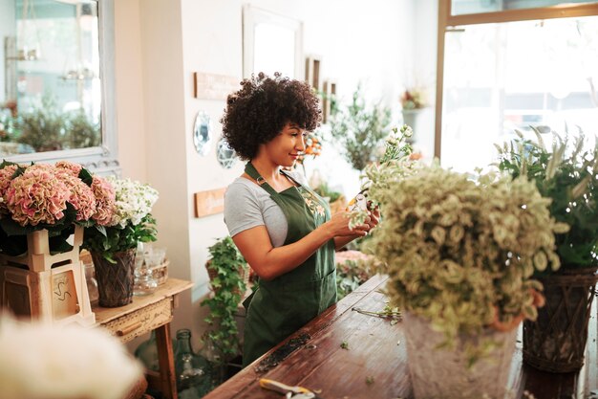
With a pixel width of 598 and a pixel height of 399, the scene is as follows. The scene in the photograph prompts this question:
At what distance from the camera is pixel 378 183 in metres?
1.26

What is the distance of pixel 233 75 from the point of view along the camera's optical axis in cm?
378

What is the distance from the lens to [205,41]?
137 inches

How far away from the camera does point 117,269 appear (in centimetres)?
251

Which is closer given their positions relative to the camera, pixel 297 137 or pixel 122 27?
pixel 297 137

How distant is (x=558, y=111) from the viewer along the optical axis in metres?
3.82

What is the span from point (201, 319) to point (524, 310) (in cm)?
283

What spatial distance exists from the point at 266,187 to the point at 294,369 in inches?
32.5

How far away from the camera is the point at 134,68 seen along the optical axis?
3367 millimetres

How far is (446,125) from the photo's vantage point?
4094 millimetres

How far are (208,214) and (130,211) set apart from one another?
124 cm

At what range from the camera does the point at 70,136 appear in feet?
9.51

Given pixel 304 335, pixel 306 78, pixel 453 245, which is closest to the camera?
pixel 453 245

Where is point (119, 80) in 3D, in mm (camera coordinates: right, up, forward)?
(-1013, 670, 3256)

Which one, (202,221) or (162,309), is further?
(202,221)

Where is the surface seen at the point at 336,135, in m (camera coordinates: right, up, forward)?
(0.33, 0.57, 5.11)

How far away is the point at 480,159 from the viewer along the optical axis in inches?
162

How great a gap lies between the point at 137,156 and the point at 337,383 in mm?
2463

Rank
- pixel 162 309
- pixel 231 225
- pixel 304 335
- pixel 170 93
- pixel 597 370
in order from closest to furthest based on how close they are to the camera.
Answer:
pixel 597 370 < pixel 304 335 < pixel 231 225 < pixel 162 309 < pixel 170 93

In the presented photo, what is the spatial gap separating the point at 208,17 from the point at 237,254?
144 centimetres

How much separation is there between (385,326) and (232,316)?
186cm

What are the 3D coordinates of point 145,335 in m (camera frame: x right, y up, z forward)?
(-0.92, -0.82, 3.46)

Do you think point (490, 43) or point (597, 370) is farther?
point (490, 43)
